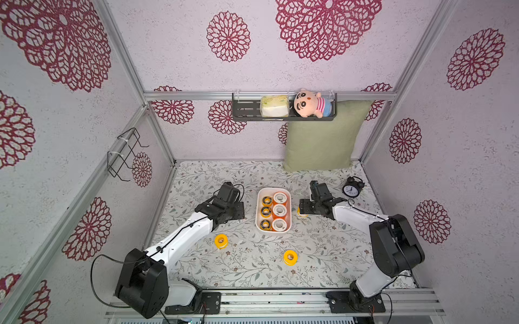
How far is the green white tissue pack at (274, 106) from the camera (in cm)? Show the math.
Real span ≈ 13.2 cm
Opposite edges: (260, 106), (289, 106)
Apparent span = 289 − 260 = 29 px
Focal length ≈ 200 px
Depth = focal length × real span / apparent span = 200 × 13.2 / 29 = 91.0 cm
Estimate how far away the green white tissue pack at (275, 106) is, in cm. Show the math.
Real span ≈ 10.4 cm
Opposite edges: (275, 95), (275, 117)
Apparent span = 117 − 95 = 22 px
Depth = focal length × real span / apparent span = 200 × 10.4 / 22 = 94.5 cm
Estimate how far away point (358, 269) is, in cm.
83.4
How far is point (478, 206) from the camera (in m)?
0.627
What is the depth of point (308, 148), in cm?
104.3
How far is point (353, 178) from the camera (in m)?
1.024
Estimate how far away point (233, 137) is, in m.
1.159
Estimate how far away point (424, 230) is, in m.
0.829
